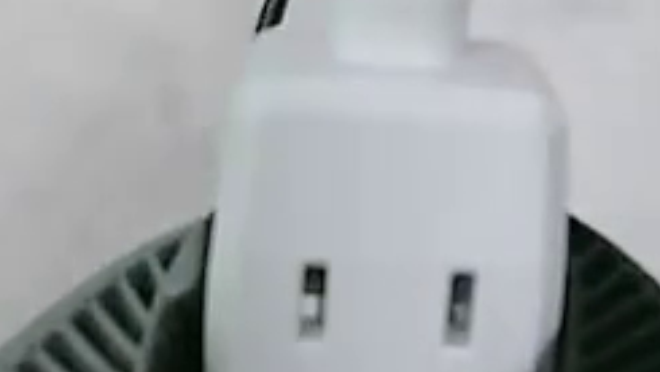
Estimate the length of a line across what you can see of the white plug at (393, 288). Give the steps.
Actual size ≈ 3.1 cm
Opposite edges: (208, 277), (560, 298)
Size in the image = √((560 - 208)² + (298 - 277)²) = 353 px
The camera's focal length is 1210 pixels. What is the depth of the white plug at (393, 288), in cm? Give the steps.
Depth = focal length × actual size / size in the image = 1210 × 3.1 / 353 = 10.6 cm
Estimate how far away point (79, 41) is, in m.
0.233
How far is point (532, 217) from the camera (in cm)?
10.4
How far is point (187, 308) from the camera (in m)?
0.112
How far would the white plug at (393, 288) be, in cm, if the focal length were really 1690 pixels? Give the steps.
Depth = focal length × actual size / size in the image = 1690 × 3.1 / 353 = 14.8 cm
